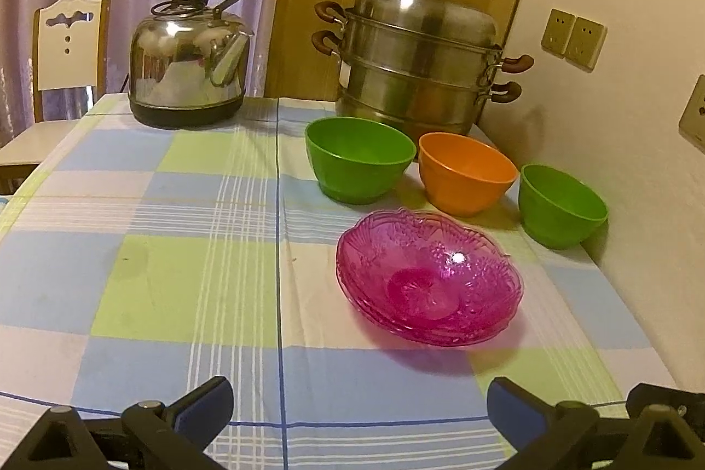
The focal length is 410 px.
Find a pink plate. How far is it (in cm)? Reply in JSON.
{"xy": [424, 277], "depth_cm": 43.2}
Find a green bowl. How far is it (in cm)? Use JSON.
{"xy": [345, 168], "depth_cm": 46.9}
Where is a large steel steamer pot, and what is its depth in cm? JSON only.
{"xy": [421, 59], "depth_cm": 55.3}
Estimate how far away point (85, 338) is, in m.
0.295
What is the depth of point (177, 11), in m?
0.521
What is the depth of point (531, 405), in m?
0.105
